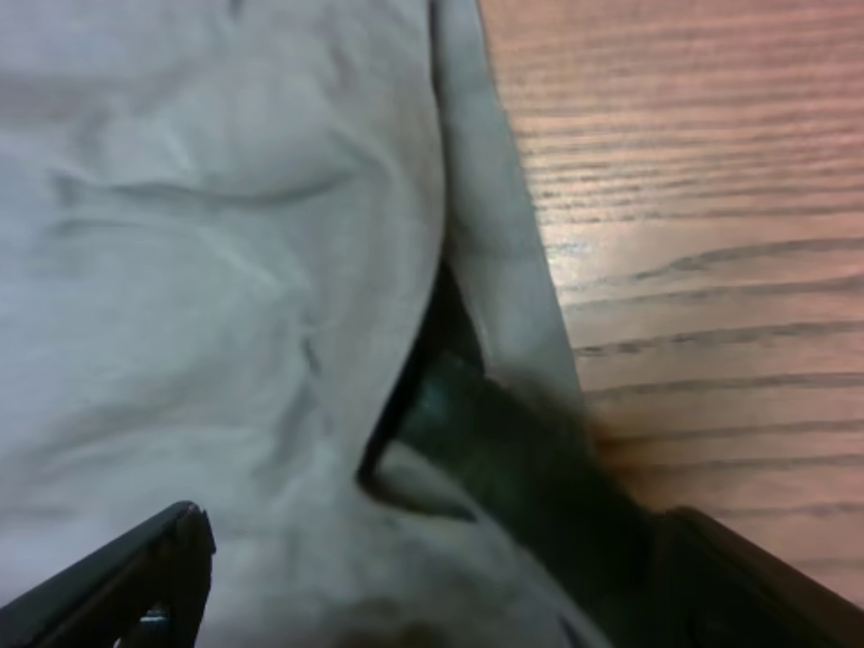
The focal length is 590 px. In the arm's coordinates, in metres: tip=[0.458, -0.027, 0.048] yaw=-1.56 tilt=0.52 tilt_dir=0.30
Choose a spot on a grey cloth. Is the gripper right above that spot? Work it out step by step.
Grey cloth: pixel (177, 180)
Where the gripper would land: (464, 477)
Gap right in the image ~ -0.086 m
Gap up in the image ~ 0.082 m
Image right, in the arm's axes = (cos(yaw), sin(yaw)) = (cos(-1.56), sin(-1.56)) = (0.011, -1.000)
Image up, in the arm's axes = (-sin(yaw), cos(yaw)) = (1.000, 0.011)
Move = gap right * image right + gap up * image up = -0.086 * (0.011, -1.000) + 0.082 * (1.000, 0.011) = (0.081, 0.087) m
New position = tip + move = (0.458, -0.027) + (0.081, 0.087) = (0.539, 0.060) m
Length of the move = sqrt(0.081**2 + 0.087**2) = 0.119 m
Lined up (within 0.02 m)? 0.119 >= 0.02, so no
